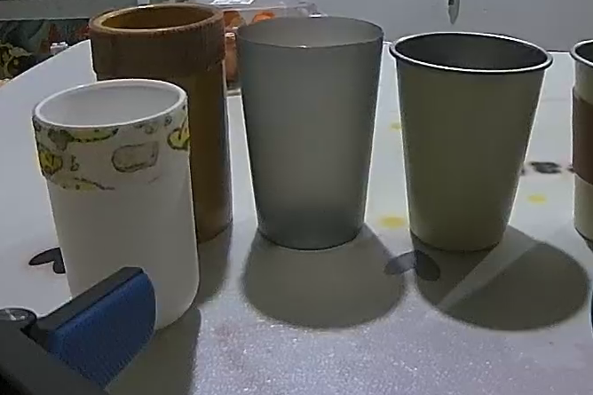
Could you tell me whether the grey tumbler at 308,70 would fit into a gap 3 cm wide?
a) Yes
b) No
b
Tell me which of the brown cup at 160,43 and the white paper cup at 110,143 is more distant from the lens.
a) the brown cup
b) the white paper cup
a
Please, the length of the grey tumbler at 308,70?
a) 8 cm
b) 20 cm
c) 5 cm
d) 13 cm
d
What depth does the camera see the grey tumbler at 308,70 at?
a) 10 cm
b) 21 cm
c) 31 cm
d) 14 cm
c
